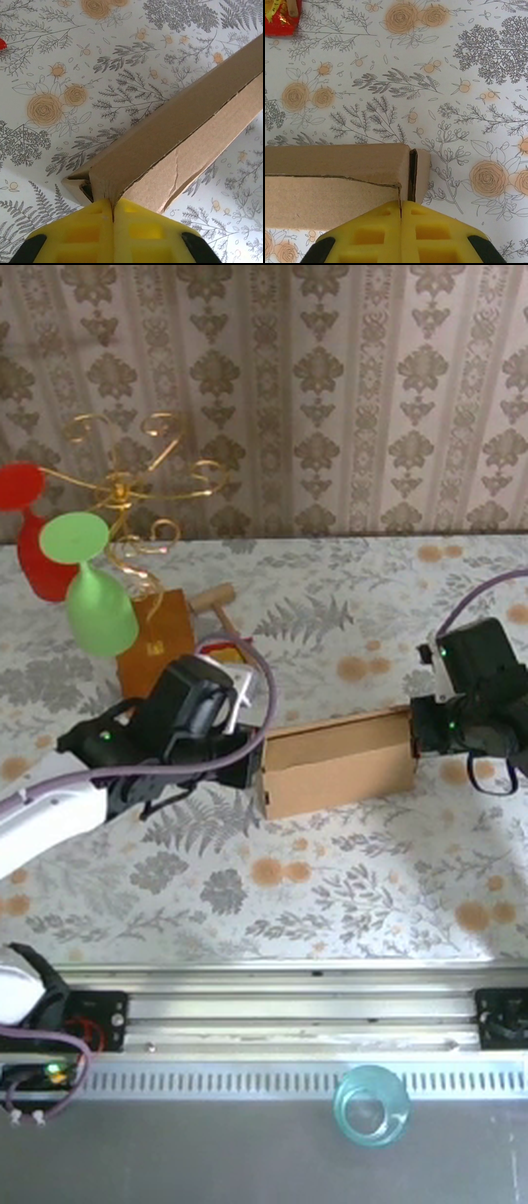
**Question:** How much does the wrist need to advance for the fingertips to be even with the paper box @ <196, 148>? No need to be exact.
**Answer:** Approximately 0.04 m.

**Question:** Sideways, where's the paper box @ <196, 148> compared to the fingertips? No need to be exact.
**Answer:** My estimate is 0.05 m to the right.

